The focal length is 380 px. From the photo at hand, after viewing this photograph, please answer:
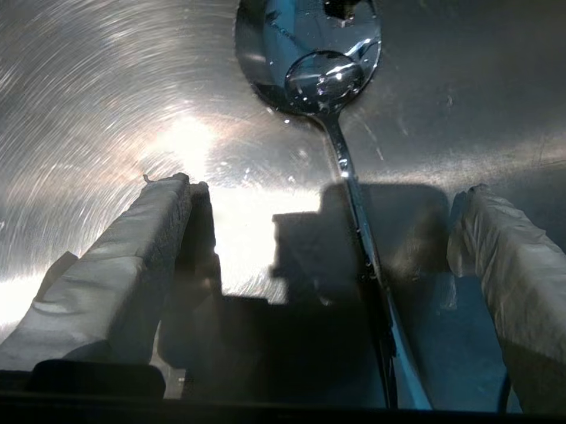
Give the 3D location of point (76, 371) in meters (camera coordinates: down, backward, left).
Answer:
(0.026, -0.062, 0.034)

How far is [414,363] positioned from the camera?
0.472ft

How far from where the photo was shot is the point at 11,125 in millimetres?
149

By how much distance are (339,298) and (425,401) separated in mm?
50

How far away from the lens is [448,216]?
15.0 centimetres

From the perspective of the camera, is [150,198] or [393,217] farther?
[393,217]

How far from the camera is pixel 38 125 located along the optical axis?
0.150 metres

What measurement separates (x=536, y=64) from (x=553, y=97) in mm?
16

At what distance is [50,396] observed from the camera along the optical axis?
54 millimetres

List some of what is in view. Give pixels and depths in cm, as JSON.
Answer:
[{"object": "spoon", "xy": [319, 58], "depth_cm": 13.7}]

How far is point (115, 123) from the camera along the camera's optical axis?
0.152 metres

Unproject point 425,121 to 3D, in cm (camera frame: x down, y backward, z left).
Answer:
(-3.7, -15.4, -5.9)

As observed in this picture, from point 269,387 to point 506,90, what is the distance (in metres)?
0.153

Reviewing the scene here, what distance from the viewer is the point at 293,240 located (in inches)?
5.89

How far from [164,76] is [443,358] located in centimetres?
15.6

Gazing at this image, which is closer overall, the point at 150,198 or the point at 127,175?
the point at 150,198

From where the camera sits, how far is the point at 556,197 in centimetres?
15.2

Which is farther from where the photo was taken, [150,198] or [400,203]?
[400,203]
